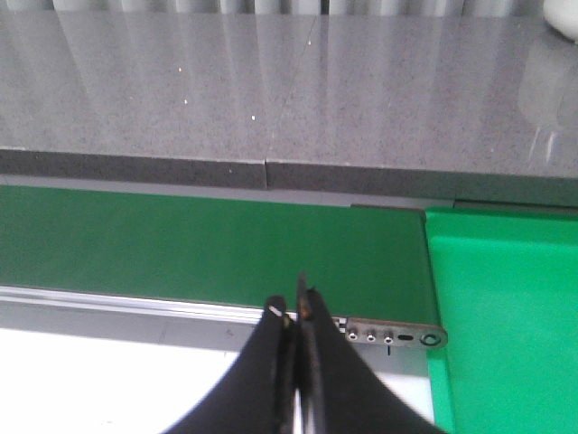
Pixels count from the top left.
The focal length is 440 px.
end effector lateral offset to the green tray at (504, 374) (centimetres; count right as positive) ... +19.1
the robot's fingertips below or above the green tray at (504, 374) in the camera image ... above
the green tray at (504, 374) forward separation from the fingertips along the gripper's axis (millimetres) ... 228
